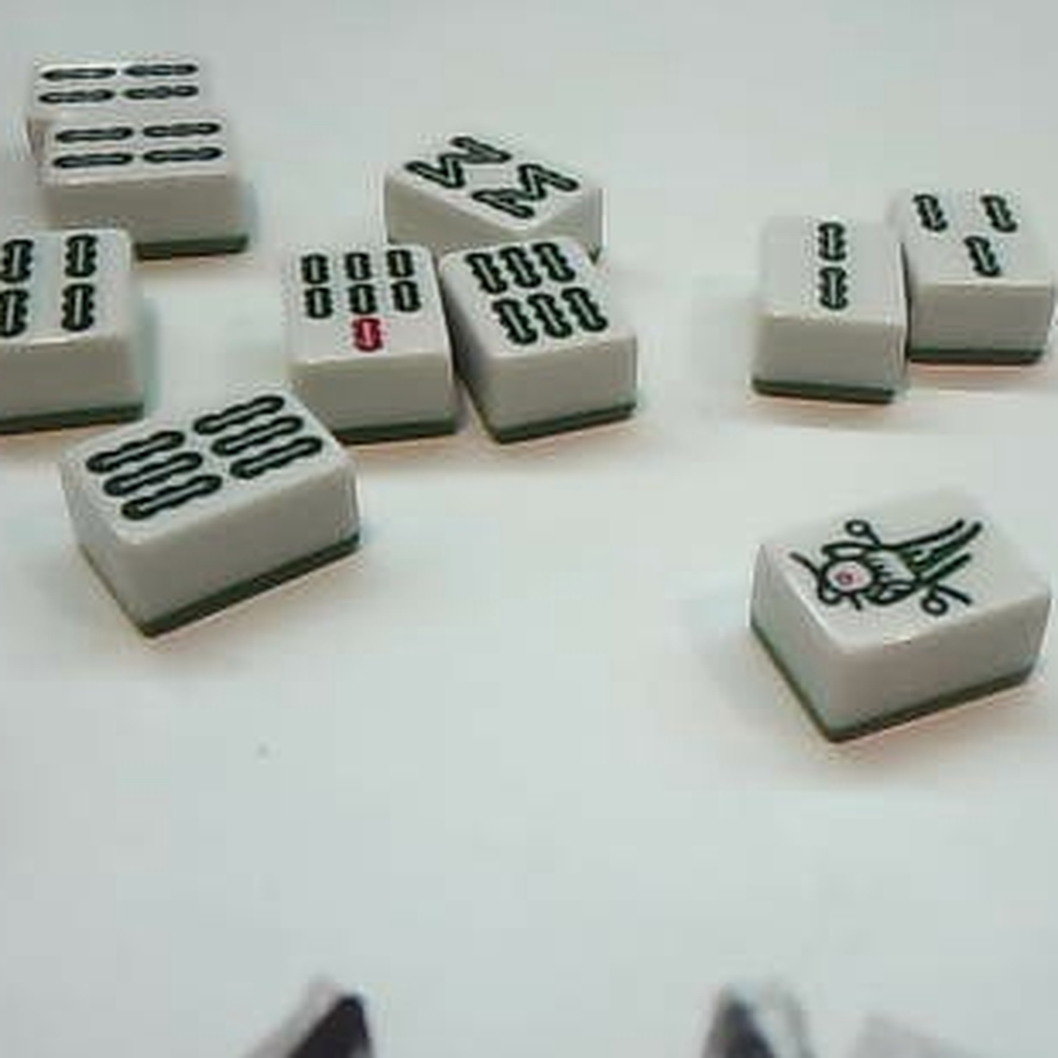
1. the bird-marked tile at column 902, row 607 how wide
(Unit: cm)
approx. 4.8 cm
